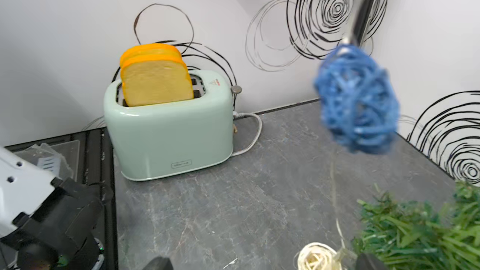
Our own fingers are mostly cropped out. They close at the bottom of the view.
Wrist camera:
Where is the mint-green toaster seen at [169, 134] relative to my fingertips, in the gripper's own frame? left 170 mm; down 123 mm; forward 324 mm
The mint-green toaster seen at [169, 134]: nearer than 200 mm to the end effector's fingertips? no
